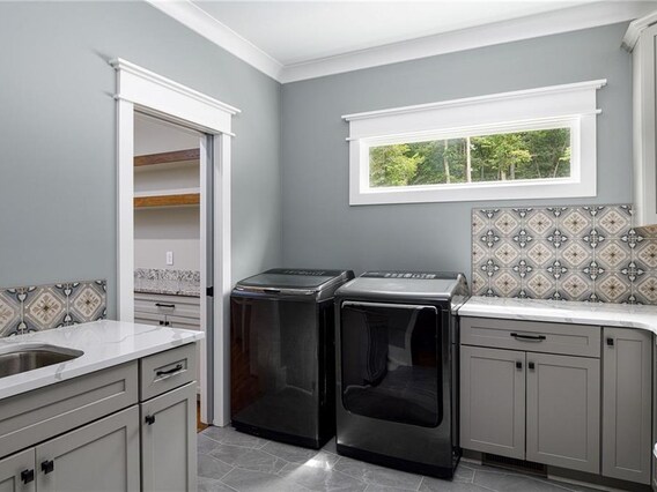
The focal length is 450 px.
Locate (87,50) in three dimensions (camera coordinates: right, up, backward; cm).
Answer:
(-115, 94, -209)

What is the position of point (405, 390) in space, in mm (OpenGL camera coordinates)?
(425, -805, -2487)

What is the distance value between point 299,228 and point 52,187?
77.5 inches

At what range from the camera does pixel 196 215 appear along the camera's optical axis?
12.2 feet

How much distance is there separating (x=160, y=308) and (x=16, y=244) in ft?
5.90

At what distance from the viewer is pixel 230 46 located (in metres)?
3.05

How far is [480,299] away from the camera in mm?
2930

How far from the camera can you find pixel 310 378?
273 cm

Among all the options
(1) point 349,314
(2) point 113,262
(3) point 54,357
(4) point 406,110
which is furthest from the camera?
(4) point 406,110

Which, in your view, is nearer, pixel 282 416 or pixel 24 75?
pixel 24 75

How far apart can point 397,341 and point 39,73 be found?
217 centimetres

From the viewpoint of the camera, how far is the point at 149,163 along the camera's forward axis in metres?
3.67

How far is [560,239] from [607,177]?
1.50ft

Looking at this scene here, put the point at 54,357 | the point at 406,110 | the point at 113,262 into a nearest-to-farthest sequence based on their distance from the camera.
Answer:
the point at 54,357
the point at 113,262
the point at 406,110

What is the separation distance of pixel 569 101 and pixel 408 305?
168cm

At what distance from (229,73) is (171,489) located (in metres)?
2.55

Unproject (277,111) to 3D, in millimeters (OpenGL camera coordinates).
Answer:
(-427, 1114, -3669)

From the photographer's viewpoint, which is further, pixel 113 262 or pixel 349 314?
pixel 349 314

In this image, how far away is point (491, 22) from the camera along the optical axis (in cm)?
295

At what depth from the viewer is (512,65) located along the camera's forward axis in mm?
2979

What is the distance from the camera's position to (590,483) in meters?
2.39

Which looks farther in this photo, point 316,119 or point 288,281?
point 316,119

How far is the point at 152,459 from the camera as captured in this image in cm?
175
